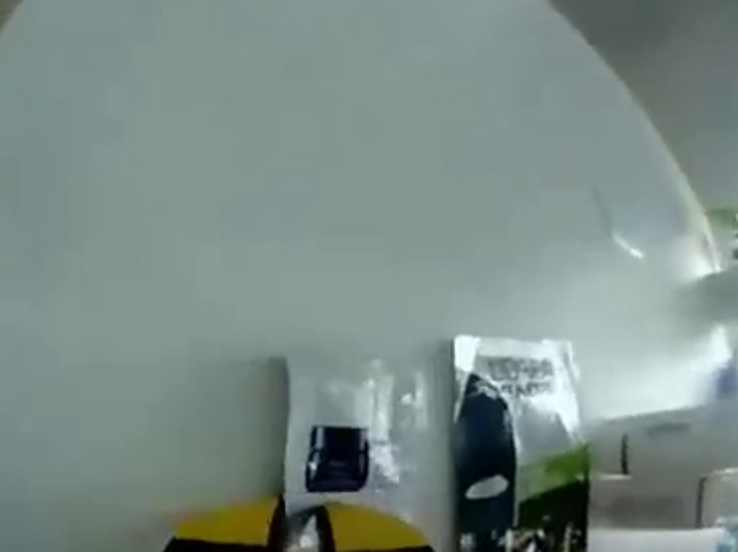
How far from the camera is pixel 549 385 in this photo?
0.687ft

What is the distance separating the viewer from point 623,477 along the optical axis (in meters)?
0.178

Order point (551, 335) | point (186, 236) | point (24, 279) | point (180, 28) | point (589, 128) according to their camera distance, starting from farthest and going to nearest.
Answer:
1. point (589, 128)
2. point (551, 335)
3. point (180, 28)
4. point (186, 236)
5. point (24, 279)

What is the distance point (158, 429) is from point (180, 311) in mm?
36

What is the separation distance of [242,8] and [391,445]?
210 millimetres

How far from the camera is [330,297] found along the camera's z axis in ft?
0.494

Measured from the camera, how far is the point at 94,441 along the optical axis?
0.299 feet

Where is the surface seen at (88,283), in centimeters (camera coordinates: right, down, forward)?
(-8.1, 0.1, 10.3)

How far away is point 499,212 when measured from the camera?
237 mm

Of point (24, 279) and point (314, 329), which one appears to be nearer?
point (24, 279)

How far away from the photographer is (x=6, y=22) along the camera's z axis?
101mm

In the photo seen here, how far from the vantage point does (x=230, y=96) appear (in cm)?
15.2

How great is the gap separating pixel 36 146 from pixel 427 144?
0.593 ft

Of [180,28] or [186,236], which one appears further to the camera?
[180,28]

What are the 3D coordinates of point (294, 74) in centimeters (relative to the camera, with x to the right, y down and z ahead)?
(-3.1, -9.3, 17.6)

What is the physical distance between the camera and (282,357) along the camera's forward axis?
13.3 centimetres

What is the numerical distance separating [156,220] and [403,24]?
22.4cm

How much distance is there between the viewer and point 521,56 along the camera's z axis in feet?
1.240

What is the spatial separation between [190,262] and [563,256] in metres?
0.244

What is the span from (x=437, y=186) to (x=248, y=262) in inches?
4.40

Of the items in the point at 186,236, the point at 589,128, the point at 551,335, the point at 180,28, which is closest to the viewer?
the point at 186,236

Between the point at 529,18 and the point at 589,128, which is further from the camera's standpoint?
the point at 529,18

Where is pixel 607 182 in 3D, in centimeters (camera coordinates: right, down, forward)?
(26.8, -10.7, 41.0)
